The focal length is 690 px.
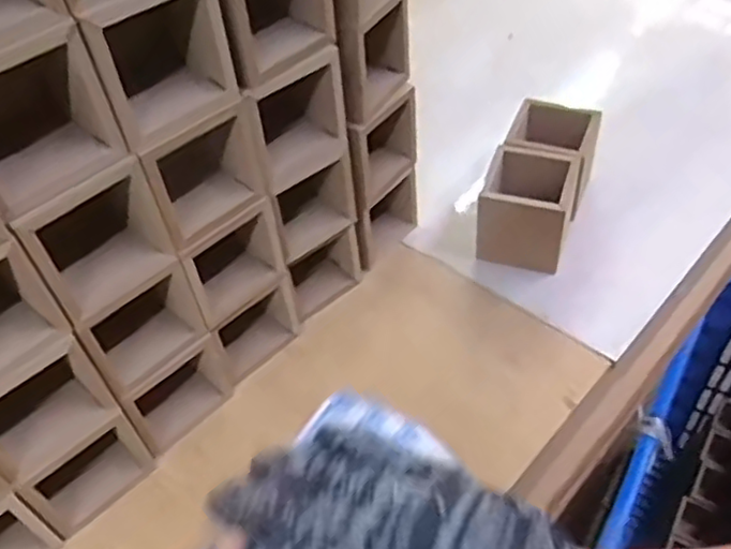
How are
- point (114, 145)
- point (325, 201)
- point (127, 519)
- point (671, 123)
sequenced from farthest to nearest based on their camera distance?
point (671, 123)
point (325, 201)
point (127, 519)
point (114, 145)

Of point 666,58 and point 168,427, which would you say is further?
point 666,58

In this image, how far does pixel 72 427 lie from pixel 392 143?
278 mm

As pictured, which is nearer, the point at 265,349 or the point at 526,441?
the point at 526,441

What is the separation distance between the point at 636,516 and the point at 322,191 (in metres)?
0.870

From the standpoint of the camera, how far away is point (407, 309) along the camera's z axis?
1.618ft

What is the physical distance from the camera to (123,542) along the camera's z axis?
0.384 m

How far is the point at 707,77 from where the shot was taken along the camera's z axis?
2.125 feet

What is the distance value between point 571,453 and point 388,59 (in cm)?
27.7

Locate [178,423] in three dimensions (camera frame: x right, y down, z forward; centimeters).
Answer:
(-11.3, 9.2, 42.9)

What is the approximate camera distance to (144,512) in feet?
1.297

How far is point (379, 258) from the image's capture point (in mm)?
532

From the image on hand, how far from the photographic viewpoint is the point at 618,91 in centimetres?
67.9

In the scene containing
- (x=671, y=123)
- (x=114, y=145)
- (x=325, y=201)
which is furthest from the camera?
(x=671, y=123)

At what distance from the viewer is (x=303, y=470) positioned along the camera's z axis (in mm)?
270

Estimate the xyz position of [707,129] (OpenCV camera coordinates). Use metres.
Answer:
(0.320, -0.134, 0.634)

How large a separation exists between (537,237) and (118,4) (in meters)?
0.295

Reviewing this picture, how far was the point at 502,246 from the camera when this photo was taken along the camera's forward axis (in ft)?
1.610

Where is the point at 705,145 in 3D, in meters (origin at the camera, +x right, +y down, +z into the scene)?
(0.319, -0.120, 0.634)

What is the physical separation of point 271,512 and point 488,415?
214 mm

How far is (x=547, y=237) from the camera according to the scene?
1.549 ft

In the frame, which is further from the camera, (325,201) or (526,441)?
(325,201)

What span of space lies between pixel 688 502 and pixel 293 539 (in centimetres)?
82.2
